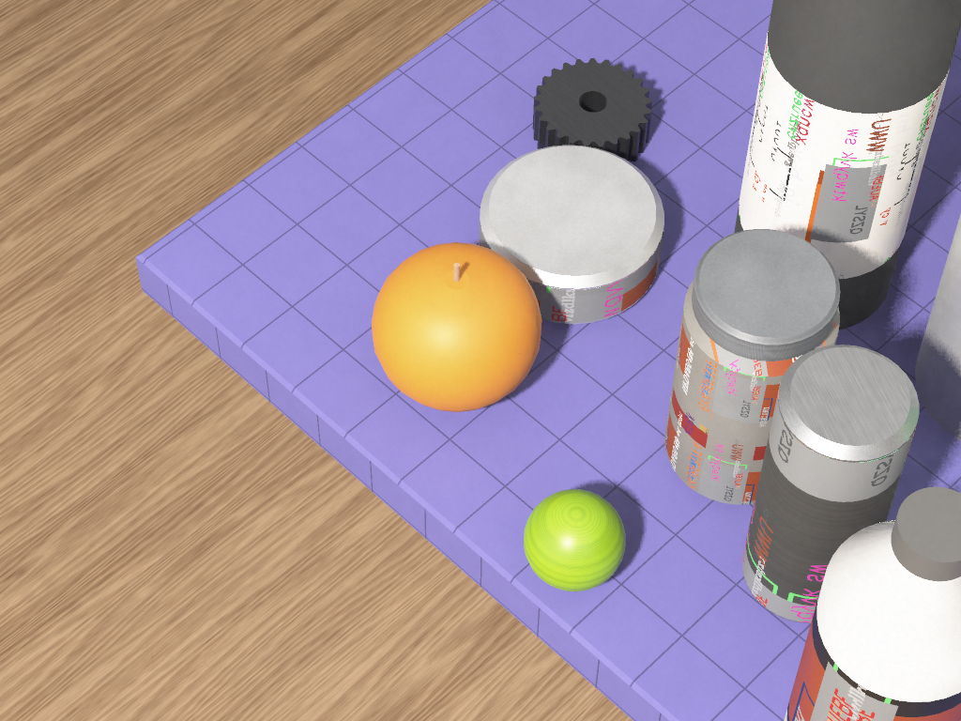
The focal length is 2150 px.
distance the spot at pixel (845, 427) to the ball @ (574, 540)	5.3 inches.
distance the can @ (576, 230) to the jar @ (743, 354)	6.2 inches.
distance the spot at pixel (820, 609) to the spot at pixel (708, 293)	5.5 inches.
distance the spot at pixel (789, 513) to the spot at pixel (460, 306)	6.7 inches.
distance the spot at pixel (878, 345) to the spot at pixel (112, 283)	52.3 inches.
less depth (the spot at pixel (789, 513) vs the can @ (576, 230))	The spot at pixel (789, 513).
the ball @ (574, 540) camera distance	34.6 inches.
